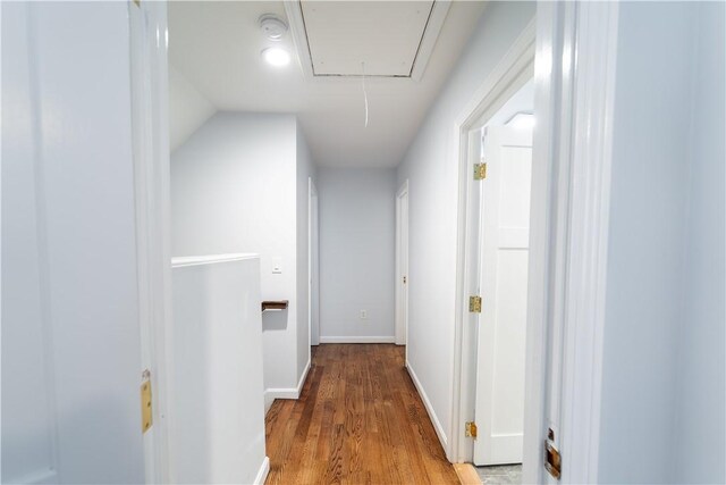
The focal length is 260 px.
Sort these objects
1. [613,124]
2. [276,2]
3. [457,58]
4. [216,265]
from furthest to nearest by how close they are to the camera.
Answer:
1. [457,58]
2. [276,2]
3. [216,265]
4. [613,124]

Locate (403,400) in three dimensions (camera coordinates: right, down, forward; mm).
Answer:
(351, 1374, 2305)

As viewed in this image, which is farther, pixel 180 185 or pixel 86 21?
pixel 180 185

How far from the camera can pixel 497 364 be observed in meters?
1.55

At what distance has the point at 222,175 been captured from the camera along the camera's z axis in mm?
2242

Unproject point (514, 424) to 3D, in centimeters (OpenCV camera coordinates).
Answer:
(90, 108, 158)

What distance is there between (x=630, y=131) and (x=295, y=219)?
2107 millimetres

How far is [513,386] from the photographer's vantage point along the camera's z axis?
1569mm

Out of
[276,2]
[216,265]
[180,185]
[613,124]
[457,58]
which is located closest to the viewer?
[613,124]

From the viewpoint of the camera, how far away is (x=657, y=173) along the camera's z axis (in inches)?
17.9

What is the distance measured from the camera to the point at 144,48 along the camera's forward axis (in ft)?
1.59

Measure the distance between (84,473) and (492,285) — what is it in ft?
5.35

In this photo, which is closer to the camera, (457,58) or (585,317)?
(585,317)

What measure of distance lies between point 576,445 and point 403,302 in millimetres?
3146

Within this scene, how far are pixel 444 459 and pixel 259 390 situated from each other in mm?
1218

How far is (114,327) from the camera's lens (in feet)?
1.32

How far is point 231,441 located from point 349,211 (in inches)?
112

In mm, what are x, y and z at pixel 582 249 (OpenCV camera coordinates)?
(386, 12, 466)

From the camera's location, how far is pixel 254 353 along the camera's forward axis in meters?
1.35

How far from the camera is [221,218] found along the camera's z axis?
2262 millimetres

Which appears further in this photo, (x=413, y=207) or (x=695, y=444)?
(x=413, y=207)

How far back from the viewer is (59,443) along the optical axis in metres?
0.35

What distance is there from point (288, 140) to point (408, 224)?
147 centimetres
